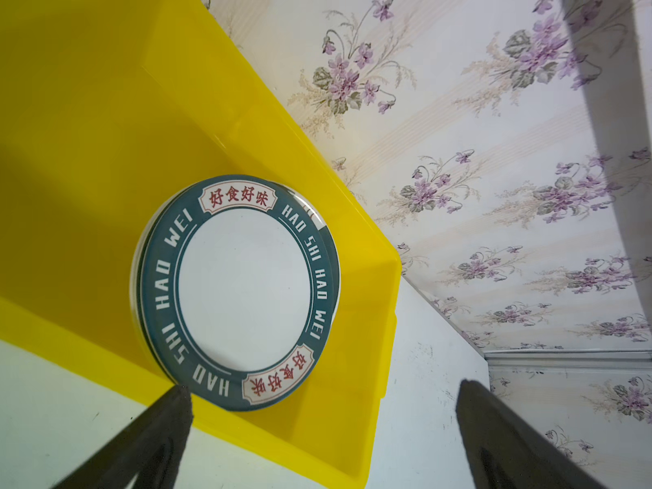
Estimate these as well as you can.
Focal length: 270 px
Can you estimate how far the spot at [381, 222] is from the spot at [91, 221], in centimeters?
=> approximately 41.1 centimeters
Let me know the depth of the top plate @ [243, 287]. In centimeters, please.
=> approximately 24.3 centimeters
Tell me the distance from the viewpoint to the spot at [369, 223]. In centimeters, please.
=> approximately 33.5 centimeters
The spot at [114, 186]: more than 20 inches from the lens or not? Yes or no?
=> no
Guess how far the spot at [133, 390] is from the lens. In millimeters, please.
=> approximately 142 millimeters
